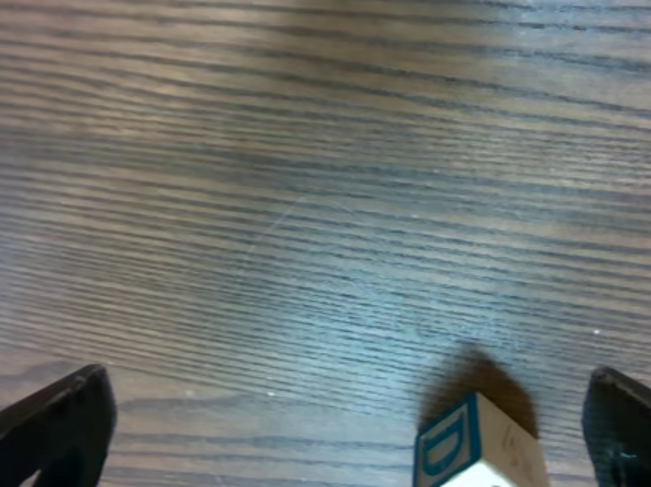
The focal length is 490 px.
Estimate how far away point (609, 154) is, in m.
0.129
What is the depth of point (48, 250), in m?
0.172
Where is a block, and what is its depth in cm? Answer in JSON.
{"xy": [475, 450], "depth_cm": 14.0}
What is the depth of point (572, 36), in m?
0.121
